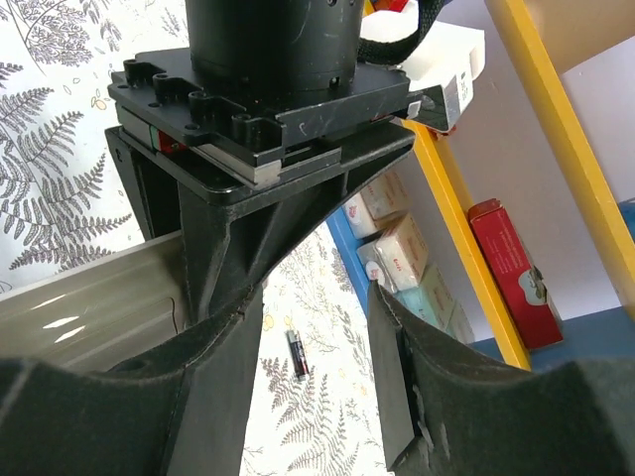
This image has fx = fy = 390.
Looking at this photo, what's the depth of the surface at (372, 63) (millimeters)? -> about 154mm
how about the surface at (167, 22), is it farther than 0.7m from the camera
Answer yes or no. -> no
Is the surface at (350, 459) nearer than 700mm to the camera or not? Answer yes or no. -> yes
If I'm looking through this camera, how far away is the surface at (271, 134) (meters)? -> about 0.098m
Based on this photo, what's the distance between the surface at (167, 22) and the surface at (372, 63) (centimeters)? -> about 29.6cm
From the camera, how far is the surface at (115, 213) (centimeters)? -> about 24.3cm
